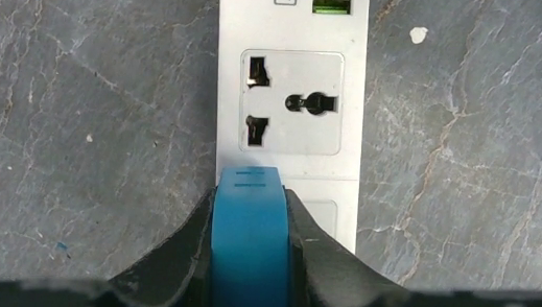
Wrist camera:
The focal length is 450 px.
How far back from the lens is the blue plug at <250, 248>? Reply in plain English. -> The blue plug at <250, 248> has a depth from the camera of 3.8 inches.
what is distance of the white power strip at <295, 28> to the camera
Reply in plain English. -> The image puts the white power strip at <295, 28> at a depth of 5.8 inches.
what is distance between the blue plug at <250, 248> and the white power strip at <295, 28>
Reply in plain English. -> The distance of the blue plug at <250, 248> from the white power strip at <295, 28> is about 3.1 inches.
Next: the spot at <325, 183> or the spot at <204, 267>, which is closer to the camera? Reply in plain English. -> Looking at the spot at <325, 183> and the spot at <204, 267>, what sits nearer the lens is the spot at <204, 267>.
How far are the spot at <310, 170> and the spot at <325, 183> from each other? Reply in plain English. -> A string stretched from the spot at <310, 170> to the spot at <325, 183> would measure 0.3 inches.
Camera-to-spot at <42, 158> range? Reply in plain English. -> The image puts the spot at <42, 158> at a depth of 6.9 inches.
